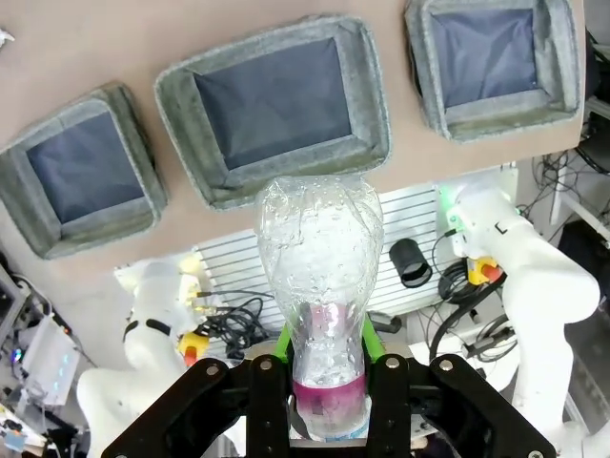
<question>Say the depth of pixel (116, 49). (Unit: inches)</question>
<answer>15.8</answer>
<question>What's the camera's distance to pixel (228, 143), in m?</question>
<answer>0.510</answer>
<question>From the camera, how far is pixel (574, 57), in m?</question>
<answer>0.394</answer>
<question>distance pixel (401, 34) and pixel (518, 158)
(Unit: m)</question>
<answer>0.346</answer>
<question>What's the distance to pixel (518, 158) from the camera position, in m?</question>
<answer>0.589</answer>
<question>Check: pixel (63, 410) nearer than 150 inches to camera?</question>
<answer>yes</answer>
